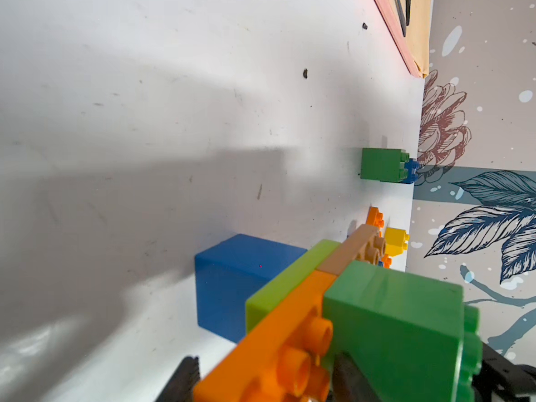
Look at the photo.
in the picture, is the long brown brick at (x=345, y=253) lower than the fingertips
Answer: No.
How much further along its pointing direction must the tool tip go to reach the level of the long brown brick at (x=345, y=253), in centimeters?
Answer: Still 4.3 centimeters.
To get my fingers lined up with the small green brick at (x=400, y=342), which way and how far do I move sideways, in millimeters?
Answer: My estimate is 38 millimeters to the right.
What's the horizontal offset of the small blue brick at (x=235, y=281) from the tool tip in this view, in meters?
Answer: Approximately 0.011 meters to the left.
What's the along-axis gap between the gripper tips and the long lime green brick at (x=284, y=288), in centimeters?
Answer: That'd be 1.7 centimeters.
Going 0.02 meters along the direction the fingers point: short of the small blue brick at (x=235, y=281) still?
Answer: yes
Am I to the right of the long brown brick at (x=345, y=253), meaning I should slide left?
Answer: no
